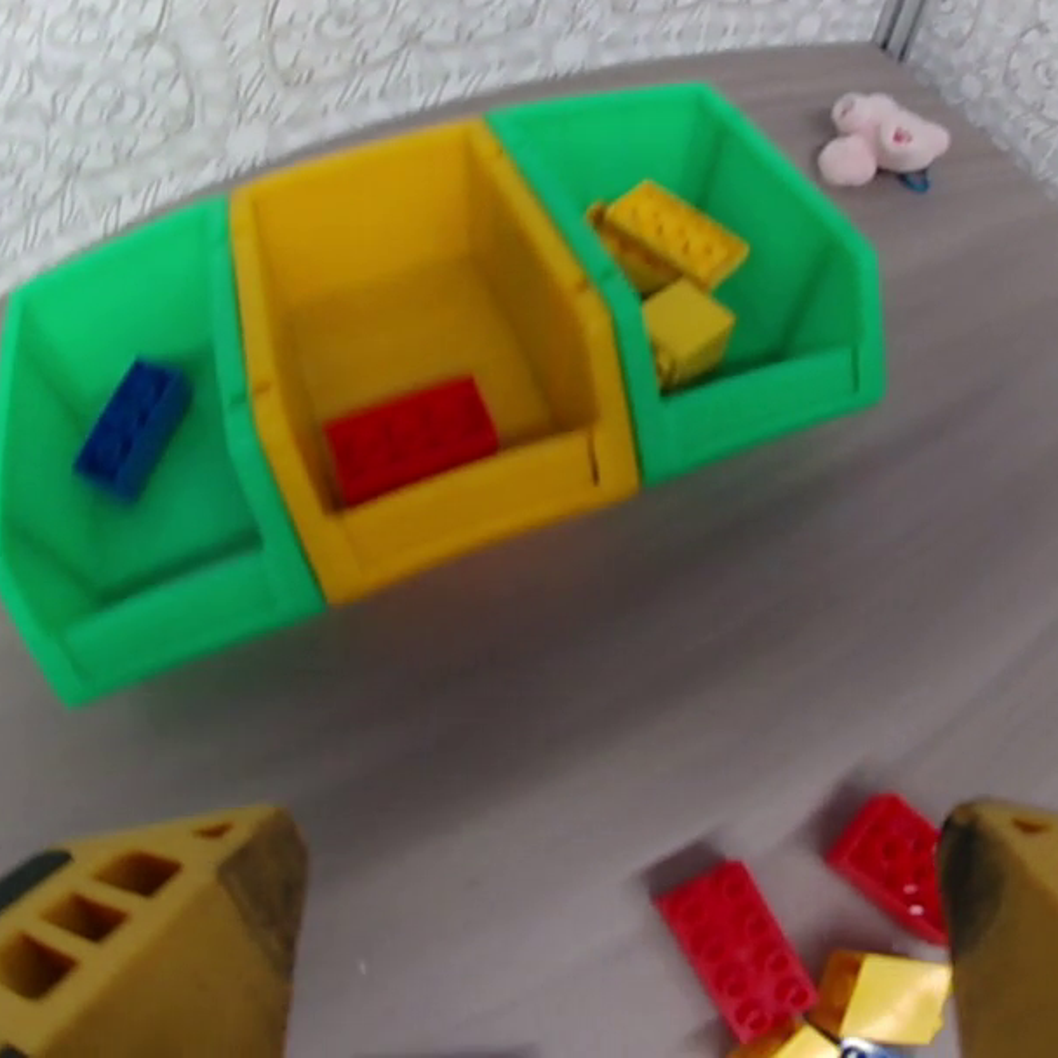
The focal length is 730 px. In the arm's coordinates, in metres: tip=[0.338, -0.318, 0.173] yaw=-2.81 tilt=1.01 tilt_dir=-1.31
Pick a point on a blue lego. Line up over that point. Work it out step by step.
Blue lego: pixel (136, 427)
Going straight down, the gripper lands at: (558, 875)
Gap right in the picture ≈ -0.194 m
Gap up in the picture ≈ 0.160 m
Picture right, in the arm's axes = (cos(yaw), sin(yaw)) = (cos(-2.81), sin(-2.81)) = (-0.946, -0.326)
Picture up, in the arm's axes = (-sin(yaw), cos(yaw)) = (0.326, -0.946)
Move = gap right × picture right + gap up × picture up = -0.194 × (-0.946, -0.326) + 0.160 × (0.326, -0.946) = (0.236, -0.088) m
Target = tip + move = (0.338, -0.318) + (0.236, -0.088) = (0.574, -0.406) m
Length of the move = √(0.236² + (-0.088)²) = 0.252 m
Lined up to begin with (within 0.02 m)? 0.252 ≥ 0.02, so no
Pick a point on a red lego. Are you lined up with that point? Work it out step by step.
Red lego: pixel (409, 435)
Going straight down, the gripper lands at: (558, 875)
Gap right in the picture ≈ -0.062 m
Gap up in the picture ≈ 0.157 m
Picture right, in the arm's axes = (cos(yaw), sin(yaw)) = (cos(-2.81), sin(-2.81)) = (-0.946, -0.326)
Picture up, in the arm's axes = (-sin(yaw), cos(yaw)) = (0.326, -0.946)
Move = gap right × picture right + gap up × picture up = -0.062 × (-0.946, -0.326) + 0.157 × (0.326, -0.946) = (0.110, -0.128) m
Target = tip + move = (0.338, -0.318) + (0.110, -0.128) = (0.448, -0.446) m
Length of the move = √(0.110² + (-0.128)²) = 0.169 m
Lined up (within 0.02 m)? 0.169 ≥ 0.02, so no
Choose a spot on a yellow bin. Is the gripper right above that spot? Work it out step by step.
Yellow bin: pixel (460, 507)
Going straight down, the gripper lands at: (558, 875)
Gap right in the picture ≈ -0.037 m
Gap up in the picture ≈ 0.119 m
Picture right, in the arm's axes = (cos(yaw), sin(yaw)) = (cos(-2.81), sin(-2.81)) = (-0.946, -0.326)
Picture up, in the arm's axes = (-sin(yaw), cos(yaw)) = (0.326, -0.946)
Move = gap right × picture right + gap up × picture up = -0.037 × (-0.946, -0.326) + 0.119 × (0.326, -0.946) = (0.074, -0.101) m
Target = tip + move = (0.338, -0.318) + (0.074, -0.101) = (0.412, -0.419) m
Length of the move = √(0.074² + (-0.101)²) = 0.125 m
Lined up (within 0.02 m)? 0.125 ≥ 0.02, so no
